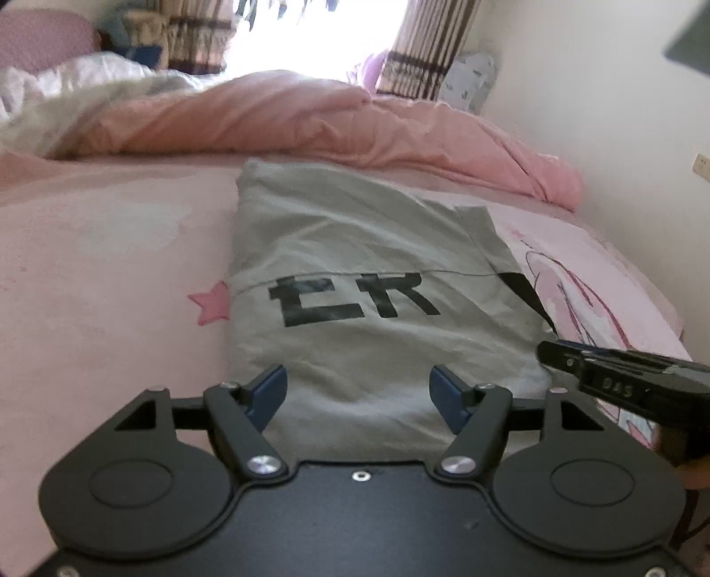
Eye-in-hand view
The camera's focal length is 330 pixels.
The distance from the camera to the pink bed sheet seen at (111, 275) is 23.9 cm.
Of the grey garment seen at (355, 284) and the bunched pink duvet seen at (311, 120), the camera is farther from the bunched pink duvet.
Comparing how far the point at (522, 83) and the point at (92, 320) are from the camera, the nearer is the point at (92, 320).
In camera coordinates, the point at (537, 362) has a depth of 22.1 cm.
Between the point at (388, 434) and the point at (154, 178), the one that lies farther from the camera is the point at (154, 178).
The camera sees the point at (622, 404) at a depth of 13.9 cm.
